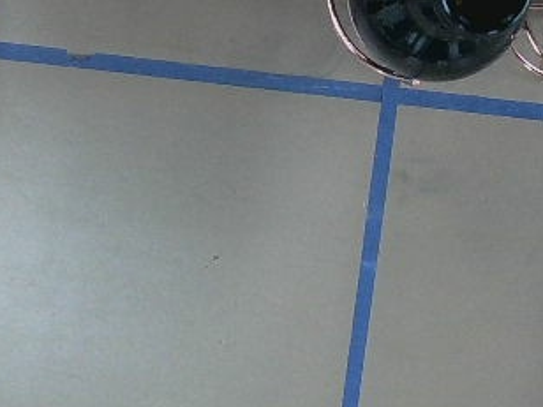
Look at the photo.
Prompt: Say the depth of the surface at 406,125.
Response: Maybe 47.3 centimetres.

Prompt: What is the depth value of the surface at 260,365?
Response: Approximately 50.8 centimetres.

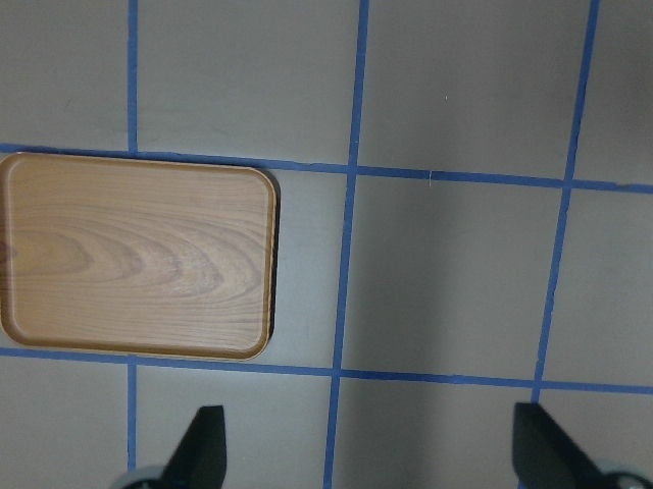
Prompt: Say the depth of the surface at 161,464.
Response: Maybe 57.8 centimetres.

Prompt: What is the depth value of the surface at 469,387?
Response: Approximately 56.5 centimetres.

